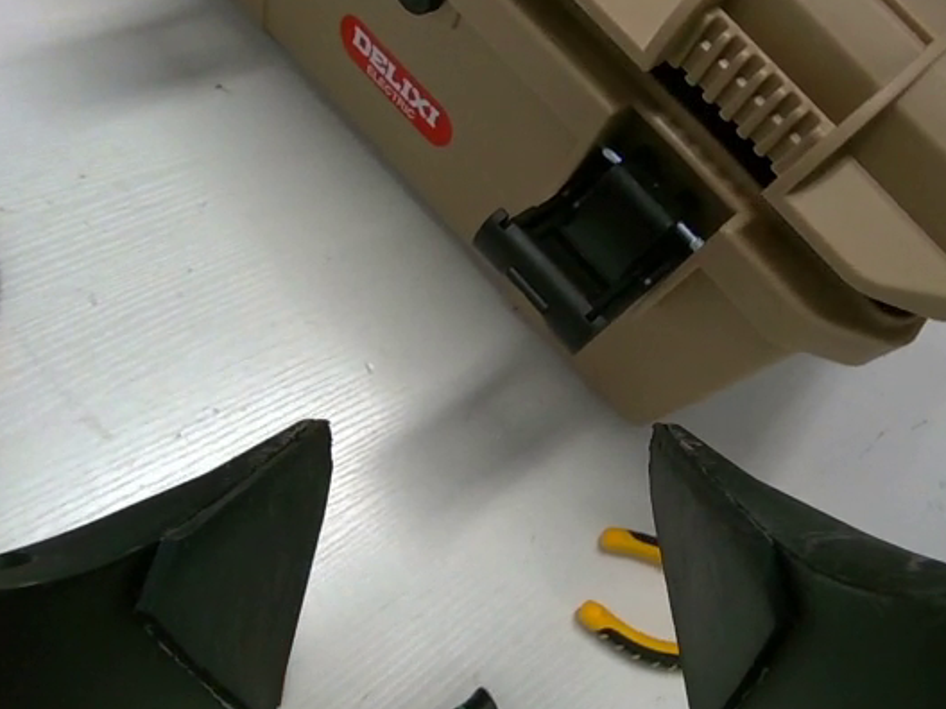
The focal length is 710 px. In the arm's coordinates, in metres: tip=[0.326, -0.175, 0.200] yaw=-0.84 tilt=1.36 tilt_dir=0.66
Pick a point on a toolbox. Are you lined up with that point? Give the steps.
Toolbox: at (730, 147)
Going straight down, the gripper lands at: (352, 577)
Error right in the picture ≈ 0.072 m
Error up in the picture ≈ 0.100 m
Picture right, in the arm's axes = (cos(yaw), sin(yaw)) = (cos(-0.84), sin(-0.84)) = (0.667, -0.745)
Picture up, in the arm's axes = (-sin(yaw), cos(yaw)) = (0.745, 0.667)
Move = error right * picture right + error up * picture up = 0.072 * (0.667, -0.745) + 0.100 * (0.745, 0.667) = (0.123, 0.013) m
Target = tip + move = (0.326, -0.175) + (0.123, 0.013) = (0.449, -0.162) m
Distance to move = sqrt(0.123^2 + 0.013^2) = 0.124 m
Lined up (within 0.02 m)? 0.124 >= 0.02, so no
